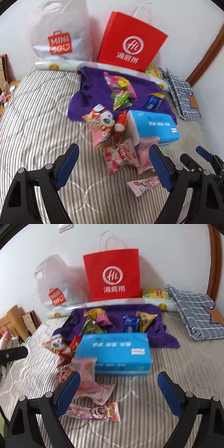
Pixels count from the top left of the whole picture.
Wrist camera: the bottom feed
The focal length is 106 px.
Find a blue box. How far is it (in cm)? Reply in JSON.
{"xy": [117, 353], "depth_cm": 20.2}
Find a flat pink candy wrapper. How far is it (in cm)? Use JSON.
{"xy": [94, 412], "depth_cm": 15.3}
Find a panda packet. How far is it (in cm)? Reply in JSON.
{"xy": [57, 343], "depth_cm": 23.5}
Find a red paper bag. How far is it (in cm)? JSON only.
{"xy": [114, 275], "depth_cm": 37.9}
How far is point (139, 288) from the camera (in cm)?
40.7
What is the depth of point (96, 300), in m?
0.476
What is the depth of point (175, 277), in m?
0.430
